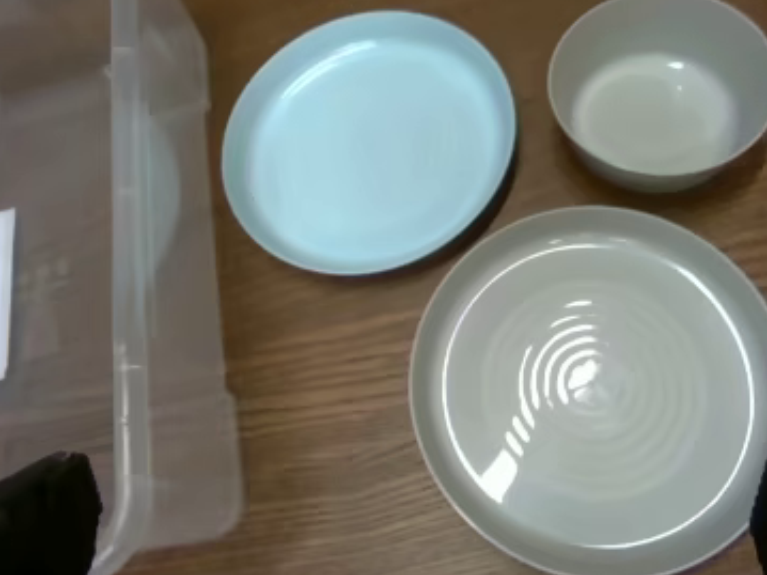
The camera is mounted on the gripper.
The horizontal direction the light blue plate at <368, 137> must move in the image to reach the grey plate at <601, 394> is right.
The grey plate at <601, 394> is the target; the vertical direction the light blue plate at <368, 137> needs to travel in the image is down.
